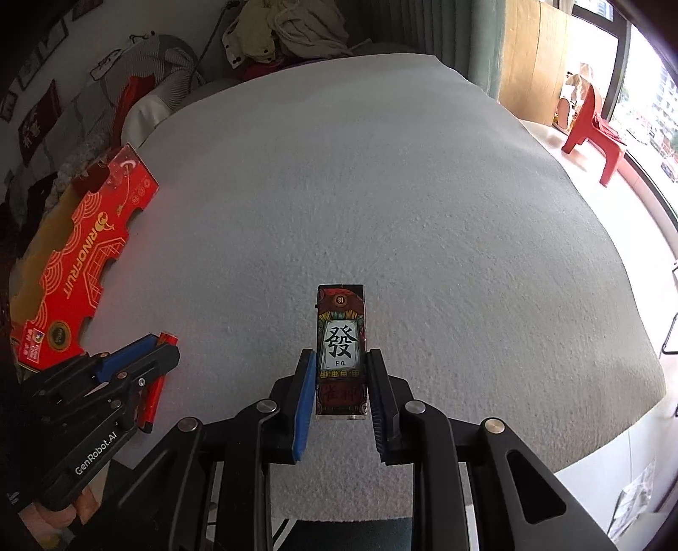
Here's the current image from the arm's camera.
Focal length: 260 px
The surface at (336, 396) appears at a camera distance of 11.1 centimeters.
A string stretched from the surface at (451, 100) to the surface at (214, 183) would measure 35.1 centimeters.
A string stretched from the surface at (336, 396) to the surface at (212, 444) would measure 6.1 centimeters.
